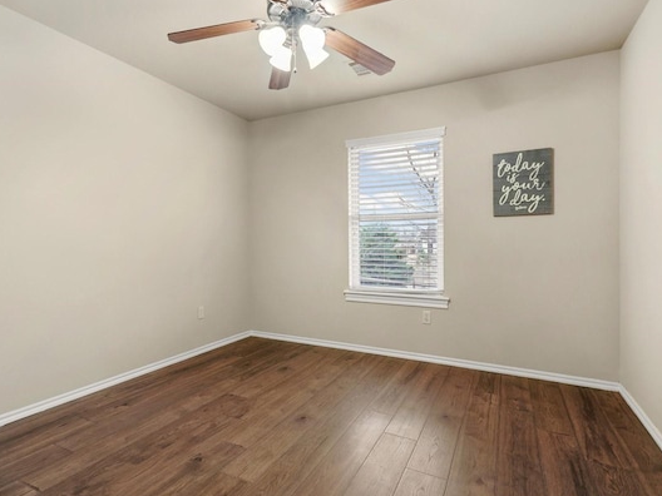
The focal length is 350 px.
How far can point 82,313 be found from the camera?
2582 millimetres

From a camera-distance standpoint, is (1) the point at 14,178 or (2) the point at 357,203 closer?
(1) the point at 14,178

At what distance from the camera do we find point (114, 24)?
2.37 m

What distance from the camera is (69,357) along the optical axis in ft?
8.20

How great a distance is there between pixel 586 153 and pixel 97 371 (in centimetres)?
425

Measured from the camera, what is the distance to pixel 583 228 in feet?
9.48

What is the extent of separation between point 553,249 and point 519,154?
2.79 feet

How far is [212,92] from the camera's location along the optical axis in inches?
137

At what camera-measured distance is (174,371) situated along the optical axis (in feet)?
10.2

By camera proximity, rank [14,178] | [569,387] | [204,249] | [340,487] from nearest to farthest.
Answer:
1. [340,487]
2. [14,178]
3. [569,387]
4. [204,249]

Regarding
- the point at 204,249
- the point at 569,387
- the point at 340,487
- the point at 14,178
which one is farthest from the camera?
the point at 204,249

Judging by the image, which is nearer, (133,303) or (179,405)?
(179,405)

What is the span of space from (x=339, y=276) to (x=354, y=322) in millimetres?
524

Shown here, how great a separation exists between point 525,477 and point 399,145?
9.32 ft

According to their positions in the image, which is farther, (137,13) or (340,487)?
(137,13)

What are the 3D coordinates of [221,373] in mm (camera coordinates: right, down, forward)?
(-979, 1118, 3049)

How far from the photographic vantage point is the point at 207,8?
222cm

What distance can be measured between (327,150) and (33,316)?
2.97 meters

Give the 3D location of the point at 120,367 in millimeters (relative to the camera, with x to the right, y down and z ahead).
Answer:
(-1769, 1006, 2854)

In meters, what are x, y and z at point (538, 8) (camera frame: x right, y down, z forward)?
(1.31, -1.52, 2.29)

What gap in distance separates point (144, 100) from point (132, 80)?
173 mm

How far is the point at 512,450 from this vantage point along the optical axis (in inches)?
77.5

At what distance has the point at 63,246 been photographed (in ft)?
8.10
